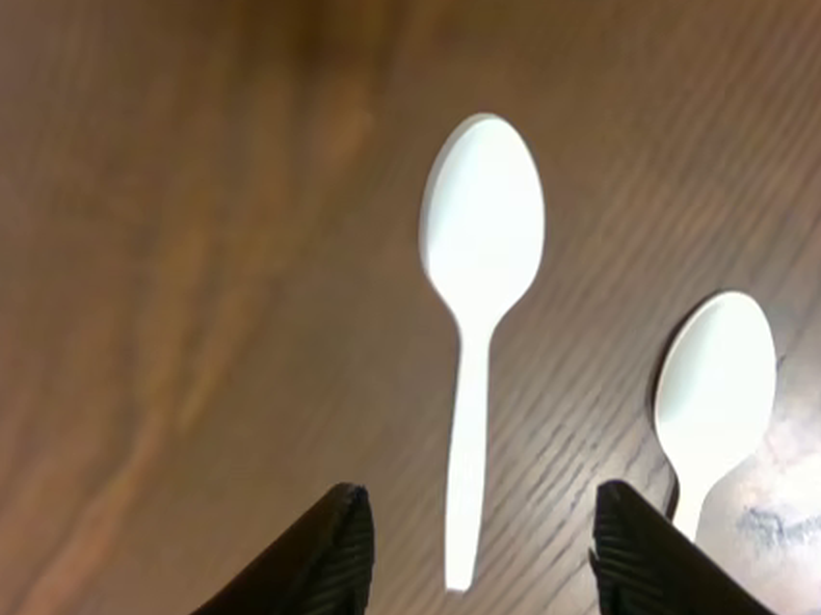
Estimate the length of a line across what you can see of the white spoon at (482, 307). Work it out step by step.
Physical size: about 13.0 cm
Edge pixels: (482, 114), (482, 496)
Apparent size = 496 - 114 = 382 px
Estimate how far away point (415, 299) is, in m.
0.207
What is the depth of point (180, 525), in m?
0.241
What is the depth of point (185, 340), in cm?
22.0
